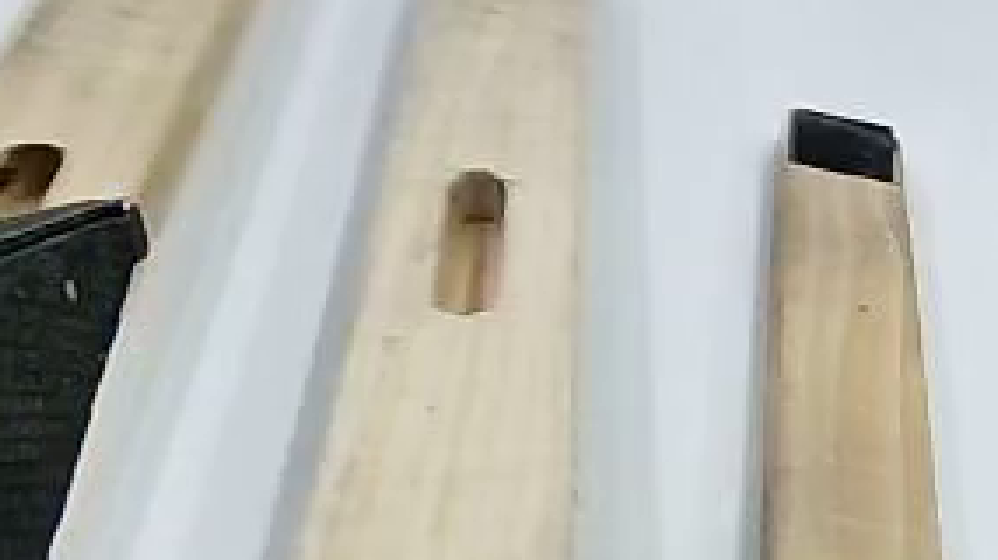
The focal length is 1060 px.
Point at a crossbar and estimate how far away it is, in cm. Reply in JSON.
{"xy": [849, 414], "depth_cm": 17.1}
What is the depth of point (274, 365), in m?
0.180
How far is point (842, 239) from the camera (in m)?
0.198
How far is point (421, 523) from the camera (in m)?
0.140
